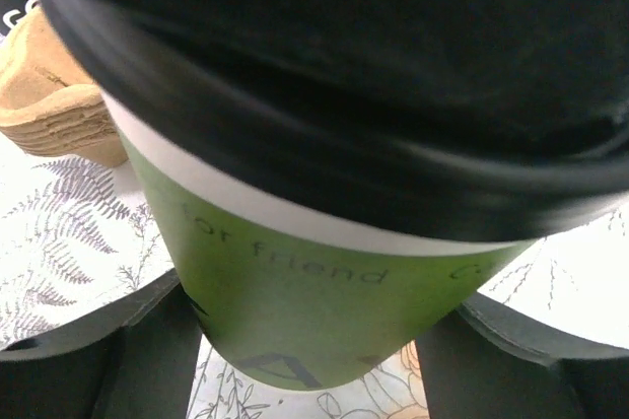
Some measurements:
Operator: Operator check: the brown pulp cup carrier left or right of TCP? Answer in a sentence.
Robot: For alignment with the brown pulp cup carrier, the direction of travel is left.
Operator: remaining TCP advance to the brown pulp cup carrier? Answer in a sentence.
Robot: The brown pulp cup carrier lies ahead of the gripper tips, along the gripper axis, by 0.077 meters.
